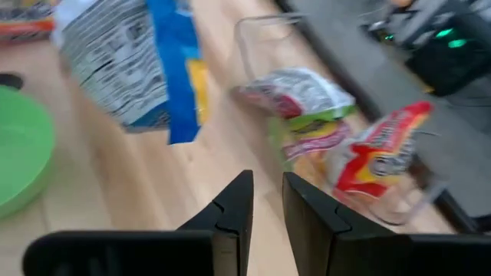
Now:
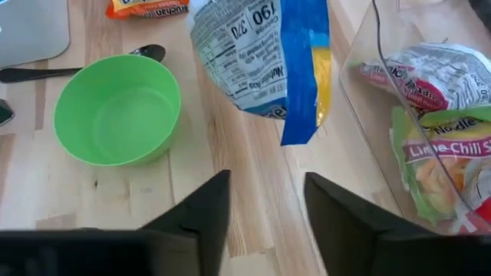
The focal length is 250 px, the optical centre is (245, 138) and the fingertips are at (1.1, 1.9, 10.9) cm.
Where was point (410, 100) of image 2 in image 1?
[278, 111]
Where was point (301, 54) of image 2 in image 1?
[178, 62]
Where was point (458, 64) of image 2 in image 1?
[304, 81]
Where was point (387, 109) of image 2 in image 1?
[264, 121]
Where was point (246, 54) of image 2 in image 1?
[126, 67]
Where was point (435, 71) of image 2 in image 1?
[291, 87]
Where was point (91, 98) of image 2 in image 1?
out of view
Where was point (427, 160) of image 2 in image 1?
[299, 157]
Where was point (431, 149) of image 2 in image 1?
[299, 147]
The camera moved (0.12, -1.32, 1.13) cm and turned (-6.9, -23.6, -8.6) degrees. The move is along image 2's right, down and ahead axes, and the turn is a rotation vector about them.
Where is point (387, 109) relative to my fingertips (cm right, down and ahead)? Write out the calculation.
Match in image 1: (264, 121)
Lens distortion: small, but the parallax is too slight for a reliable depth
Depth by eye ≈ 28.2 cm
Right of the camera ≈ 16.2 cm
Down from the camera ≈ -3.3 cm
Offset = (right, down, depth) - fingertips = (16.2, -3.3, 28.2) - (1.1, 1.9, 10.9) = (15.1, -5.2, 17.3) cm
Would the fingertips close on that exact spot? no
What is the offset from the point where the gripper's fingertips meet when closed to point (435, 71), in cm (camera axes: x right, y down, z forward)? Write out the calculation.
Match in image 1: (291, 87)
Lens distortion: small, but the parallax is too slight for a reliable depth
Depth by eye ≈ 23.3 cm
Right of the camera ≈ 17.9 cm
Down from the camera ≈ -6.3 cm
Offset = (right, down, depth) - fingertips = (17.9, -6.3, 23.3) - (1.1, 1.9, 10.9) = (16.8, -8.2, 12.4) cm
Would the fingertips close on that exact spot? no
